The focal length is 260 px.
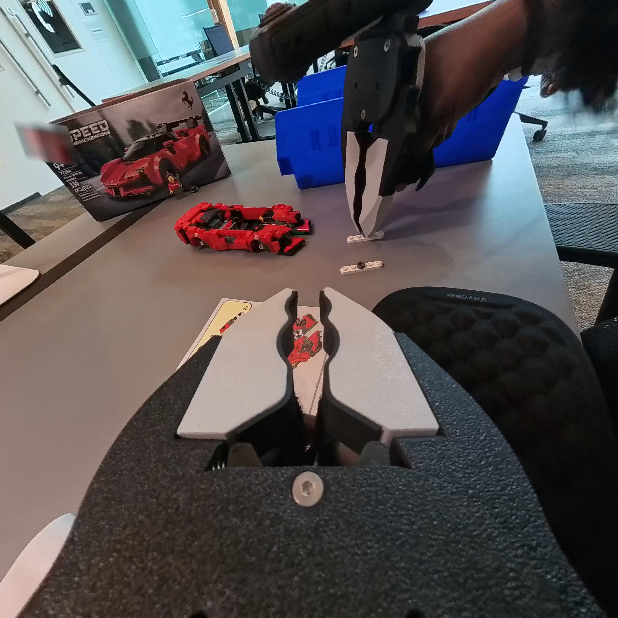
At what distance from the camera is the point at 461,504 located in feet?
0.15

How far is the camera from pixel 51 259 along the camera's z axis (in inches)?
16.18

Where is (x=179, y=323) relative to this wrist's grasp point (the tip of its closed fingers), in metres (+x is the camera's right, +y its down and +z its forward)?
(-0.126, 0.023, 0.107)

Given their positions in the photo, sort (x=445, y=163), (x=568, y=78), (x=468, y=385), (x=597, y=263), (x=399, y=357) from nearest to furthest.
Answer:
(x=399, y=357)
(x=468, y=385)
(x=568, y=78)
(x=597, y=263)
(x=445, y=163)

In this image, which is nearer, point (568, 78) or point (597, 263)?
point (568, 78)

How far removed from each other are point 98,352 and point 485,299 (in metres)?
0.33

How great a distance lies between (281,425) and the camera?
0.07m

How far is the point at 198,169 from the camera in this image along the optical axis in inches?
18.74

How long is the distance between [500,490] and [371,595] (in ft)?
0.11

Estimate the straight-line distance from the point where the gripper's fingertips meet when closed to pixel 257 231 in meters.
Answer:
0.17

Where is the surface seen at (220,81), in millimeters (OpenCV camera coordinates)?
(-726, -1856, 2116)

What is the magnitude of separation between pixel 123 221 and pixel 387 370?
0.54 m

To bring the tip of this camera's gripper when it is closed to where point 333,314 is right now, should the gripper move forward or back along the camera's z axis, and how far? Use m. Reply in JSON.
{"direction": "back", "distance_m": 0.038}

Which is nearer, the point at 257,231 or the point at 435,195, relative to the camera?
the point at 257,231

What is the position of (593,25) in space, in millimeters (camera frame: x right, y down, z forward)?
(175, -175, 160)

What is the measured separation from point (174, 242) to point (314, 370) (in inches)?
11.79

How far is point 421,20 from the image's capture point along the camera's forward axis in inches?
42.89

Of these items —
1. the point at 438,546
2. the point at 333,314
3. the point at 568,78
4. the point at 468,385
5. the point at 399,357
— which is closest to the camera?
the point at 438,546

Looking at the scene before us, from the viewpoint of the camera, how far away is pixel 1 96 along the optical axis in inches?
118.63

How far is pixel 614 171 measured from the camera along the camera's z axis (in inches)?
54.06

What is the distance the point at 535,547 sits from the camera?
1.78 inches

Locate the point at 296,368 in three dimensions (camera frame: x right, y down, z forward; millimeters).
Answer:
(-9, 44, 191)

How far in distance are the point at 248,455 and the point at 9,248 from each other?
12.319 ft

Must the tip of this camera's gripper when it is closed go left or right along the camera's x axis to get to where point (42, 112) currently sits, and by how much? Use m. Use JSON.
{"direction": "left", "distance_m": 3.417}

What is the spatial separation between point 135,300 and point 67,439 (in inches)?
5.76

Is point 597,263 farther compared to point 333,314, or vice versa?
point 597,263

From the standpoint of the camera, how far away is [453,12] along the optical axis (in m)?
1.05
